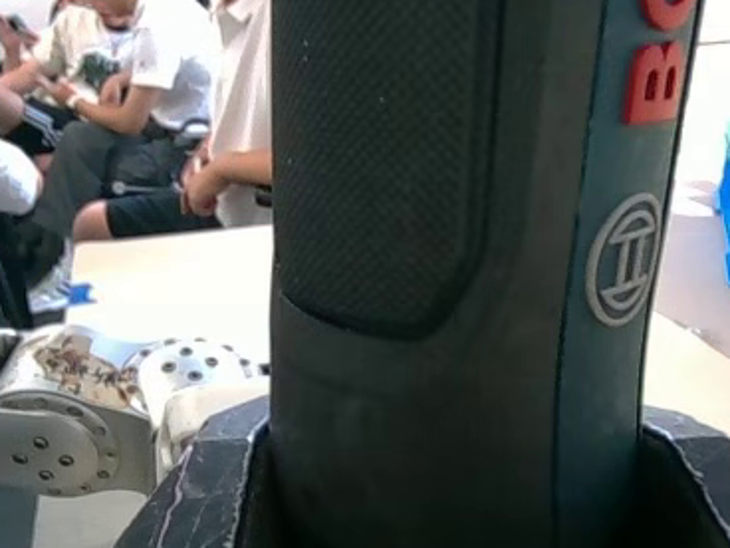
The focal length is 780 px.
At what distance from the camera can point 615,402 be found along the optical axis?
0.066 meters

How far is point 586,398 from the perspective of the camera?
64 mm

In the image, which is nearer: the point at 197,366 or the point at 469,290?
the point at 469,290

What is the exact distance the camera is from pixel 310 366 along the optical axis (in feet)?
0.222

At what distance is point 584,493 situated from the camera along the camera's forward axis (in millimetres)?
67

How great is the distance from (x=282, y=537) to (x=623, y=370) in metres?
0.037

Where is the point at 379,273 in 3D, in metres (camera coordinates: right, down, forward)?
(0.001, 0.000, 0.061)

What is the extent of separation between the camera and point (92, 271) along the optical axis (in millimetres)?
681

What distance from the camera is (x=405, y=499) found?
65 millimetres

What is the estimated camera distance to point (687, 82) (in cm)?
6.3

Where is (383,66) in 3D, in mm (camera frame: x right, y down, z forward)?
(1, -15, 58)

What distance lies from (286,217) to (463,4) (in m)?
0.023

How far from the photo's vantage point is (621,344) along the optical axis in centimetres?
6.5

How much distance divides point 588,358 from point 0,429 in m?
0.283

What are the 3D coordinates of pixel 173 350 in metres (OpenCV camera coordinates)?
(-0.077, 0.031, 0.315)

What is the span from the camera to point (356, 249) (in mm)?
62

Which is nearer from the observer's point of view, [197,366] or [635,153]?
[635,153]

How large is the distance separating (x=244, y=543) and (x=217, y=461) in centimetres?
1.1

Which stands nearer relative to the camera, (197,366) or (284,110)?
(284,110)

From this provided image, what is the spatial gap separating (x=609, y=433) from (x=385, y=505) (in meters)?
0.021
